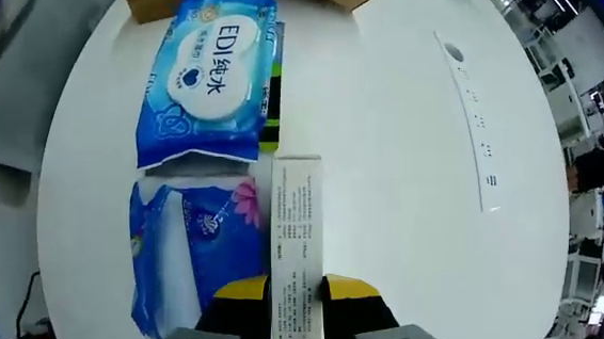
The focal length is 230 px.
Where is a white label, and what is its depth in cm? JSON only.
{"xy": [297, 176], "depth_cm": 12.4}
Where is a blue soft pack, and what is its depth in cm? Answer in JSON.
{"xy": [206, 96], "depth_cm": 15.4}
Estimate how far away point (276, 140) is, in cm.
17.9
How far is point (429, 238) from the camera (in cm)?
19.0
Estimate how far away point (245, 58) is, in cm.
16.0
